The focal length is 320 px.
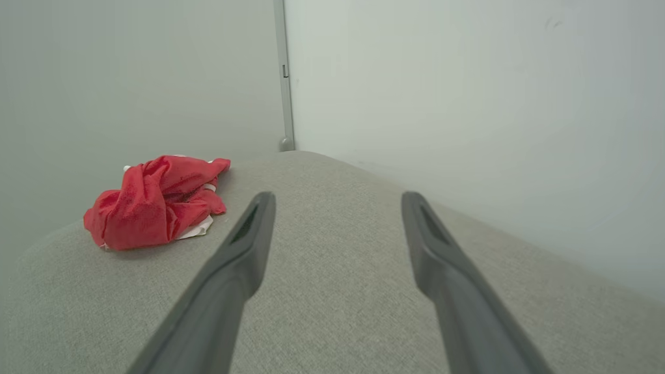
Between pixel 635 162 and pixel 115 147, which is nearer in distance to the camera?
pixel 635 162

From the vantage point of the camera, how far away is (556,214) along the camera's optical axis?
1.664 ft

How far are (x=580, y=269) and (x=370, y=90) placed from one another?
52.1 centimetres

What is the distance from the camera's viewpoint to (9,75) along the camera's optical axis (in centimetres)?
54.6

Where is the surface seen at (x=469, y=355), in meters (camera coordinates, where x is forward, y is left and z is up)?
(0.062, -0.027, -0.033)

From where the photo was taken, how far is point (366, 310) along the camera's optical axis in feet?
0.952

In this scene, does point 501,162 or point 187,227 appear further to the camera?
point 501,162

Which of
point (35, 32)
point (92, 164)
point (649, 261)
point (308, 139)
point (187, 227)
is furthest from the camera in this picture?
point (308, 139)

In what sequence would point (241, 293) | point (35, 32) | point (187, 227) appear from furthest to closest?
point (35, 32) > point (187, 227) > point (241, 293)

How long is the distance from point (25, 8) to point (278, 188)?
563 millimetres

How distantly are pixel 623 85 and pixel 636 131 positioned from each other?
0.208ft

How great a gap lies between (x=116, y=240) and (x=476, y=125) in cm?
56.8

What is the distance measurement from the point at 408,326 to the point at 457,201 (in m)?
0.418

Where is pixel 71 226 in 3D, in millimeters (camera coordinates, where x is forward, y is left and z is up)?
(440, 371, -56)

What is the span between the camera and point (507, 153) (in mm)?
538

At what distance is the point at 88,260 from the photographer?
36.5cm

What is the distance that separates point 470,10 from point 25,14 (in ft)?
2.554

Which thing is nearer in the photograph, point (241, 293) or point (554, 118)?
point (241, 293)

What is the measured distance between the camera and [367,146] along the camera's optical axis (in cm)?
78.1

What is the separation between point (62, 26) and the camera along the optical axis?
571 millimetres

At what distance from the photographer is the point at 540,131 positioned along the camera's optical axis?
0.490 meters

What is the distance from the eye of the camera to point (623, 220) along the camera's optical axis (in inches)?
17.41

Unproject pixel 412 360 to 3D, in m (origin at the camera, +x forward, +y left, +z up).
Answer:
(0.249, -0.063, -0.137)
